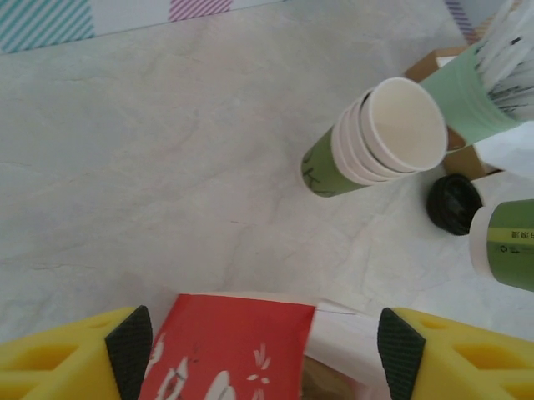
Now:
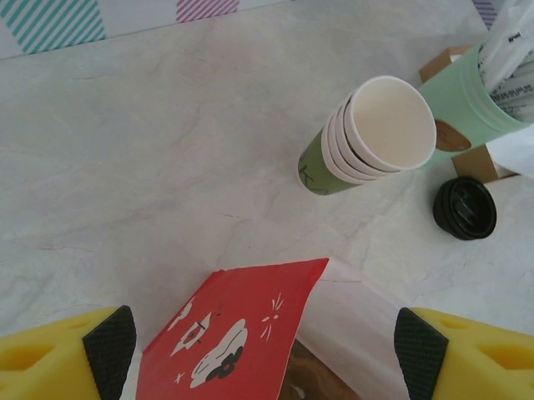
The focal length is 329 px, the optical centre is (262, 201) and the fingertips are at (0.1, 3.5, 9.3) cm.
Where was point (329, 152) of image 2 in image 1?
[341, 154]
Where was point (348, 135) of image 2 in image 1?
[365, 136]
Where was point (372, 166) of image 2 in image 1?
[389, 167]
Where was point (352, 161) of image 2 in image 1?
[368, 162]
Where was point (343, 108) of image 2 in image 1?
[357, 109]
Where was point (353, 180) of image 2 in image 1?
[365, 181]
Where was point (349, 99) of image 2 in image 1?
[363, 100]
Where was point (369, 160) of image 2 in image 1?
[387, 161]
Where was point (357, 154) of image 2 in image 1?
[375, 156]
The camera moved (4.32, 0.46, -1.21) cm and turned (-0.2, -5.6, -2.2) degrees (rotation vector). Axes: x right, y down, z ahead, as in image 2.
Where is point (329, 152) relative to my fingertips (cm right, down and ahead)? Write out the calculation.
Match in image 1: (341, 154)
Lens distortion: small
With the camera's turn undone = (341, 154) rotated by (0.2, 5.6, 2.2) degrees = (378, 155)
Disparity in x = 378 - 329 = 49 px
Pixels from centre = 378 - 262 = 116 px
Depth = (focal length * move right - pixels from centre * move ahead) / disparity = (329 * 4.32 - 116 * (-1.21)) / 49 = (1421.28 - (-140.36)) / 49 = 1561.64 / 49 = 31.9 cm
Right of the camera = (x - centre x) * depth / focal length = (329 - 262) * 31.9 / 329 = 6.5 cm
Down from the camera = (y - centre y) * depth / focal length = (152 - 201) * 31.9 / 329 = -4.8 cm
From the fingertips = (right, down, depth) - fingertips = (6.5, -4.8, 31.9) - (0.1, 3.5, 9.3) = (6.4, -8.3, 22.6) cm
Would the fingertips close on that exact spot? no
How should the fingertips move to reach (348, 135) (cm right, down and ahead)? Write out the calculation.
Match in image 1: (365, 136)
Lens distortion: small
With the camera's turn undone = (365, 136) rotated by (0.2, 5.6, 2.2) degrees = (404, 137)
Disparity in x = 404 - 348 = 56 px
Pixels from centre = 404 - 262 = 142 px
Depth = (focal length * move right - pixels from centre * move ahead) / disparity = (329 * 4.32 - 142 * (-1.21)) / 56 = (1421.28 - (-171.82)) / 56 = 1593.1 / 56 = 28.4 cm
Right of the camera = (x - centre x) * depth / focal length = (348 - 262) * 28.4 / 329 = 7.4 cm
Down from the camera = (y - centre y) * depth / focal length = (135 - 201) * 28.4 / 329 = -5.7 cm
From the fingertips = (right, down, depth) - fingertips = (7.4, -5.7, 28.4) - (0.1, 3.5, 9.3) = (7.3, -9.2, 19.1) cm
Would the fingertips close on that exact spot? no
